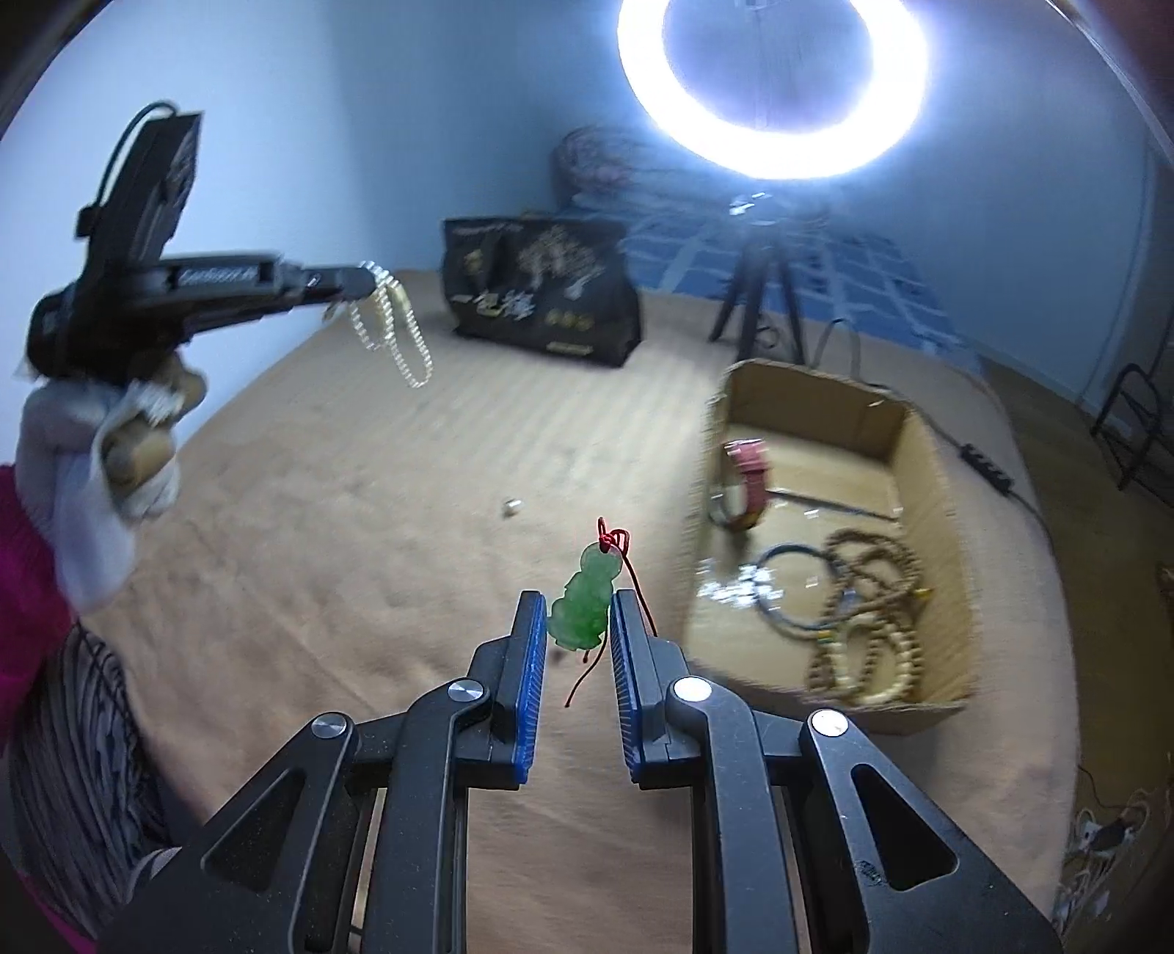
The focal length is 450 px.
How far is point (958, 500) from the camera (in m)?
0.30
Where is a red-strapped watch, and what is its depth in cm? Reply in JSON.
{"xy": [743, 459], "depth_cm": 26.3}
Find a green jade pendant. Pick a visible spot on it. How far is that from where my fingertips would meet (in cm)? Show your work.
Where the fingertips would meet: pixel (581, 612), depth: about 12.9 cm
Green jade pendant: pixel (577, 624), depth: about 11.9 cm
Forward = object depth - fingertip depth = 11.9 - 12.9 = -1.0 cm
Right of the fingertips: about -0.1 cm
Down from the fingertips: about 0.1 cm
Total distance = sqrt(forward^2 + right^2 + down^2) = sqrt((-1.0)^2 + (-0.1)^2 + 0.1^2) = 1.0 cm
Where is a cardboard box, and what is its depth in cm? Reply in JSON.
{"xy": [841, 442], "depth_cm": 34.4}
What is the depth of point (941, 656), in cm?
18.2
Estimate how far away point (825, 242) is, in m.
0.90
